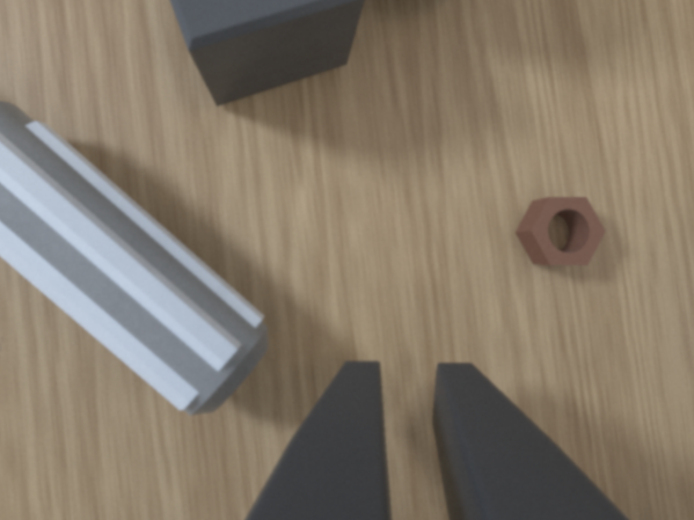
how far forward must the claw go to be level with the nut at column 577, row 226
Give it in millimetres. That'd be 29 mm.
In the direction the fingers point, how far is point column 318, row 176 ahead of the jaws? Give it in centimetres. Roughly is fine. 3 cm forward.
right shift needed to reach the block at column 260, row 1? no
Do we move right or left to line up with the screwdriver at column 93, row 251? Easy: left.
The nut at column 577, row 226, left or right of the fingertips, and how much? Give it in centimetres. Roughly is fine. Around 4 cm to the right.
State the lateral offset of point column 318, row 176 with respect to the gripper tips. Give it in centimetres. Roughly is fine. 2 cm to the left or so.
